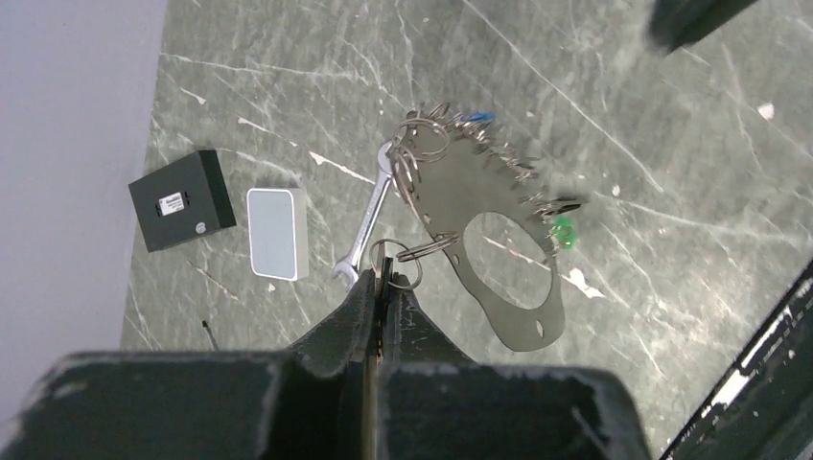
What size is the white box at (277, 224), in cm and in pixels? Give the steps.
True size ≈ 10.3 cm
Opposite edges: (275, 189), (281, 279)
Size in the image = √((281 − 275)² + (279 − 189)²) = 90 px
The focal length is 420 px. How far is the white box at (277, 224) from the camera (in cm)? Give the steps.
Depth = focal length × true size / size in the image = 420 × 10.3 / 90 = 48.1 cm
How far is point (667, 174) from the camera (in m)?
0.317
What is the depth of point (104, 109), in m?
0.521
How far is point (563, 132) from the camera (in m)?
0.344
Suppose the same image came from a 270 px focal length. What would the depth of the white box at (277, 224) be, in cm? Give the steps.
Depth = focal length × true size / size in the image = 270 × 10.3 / 90 = 30.9 cm
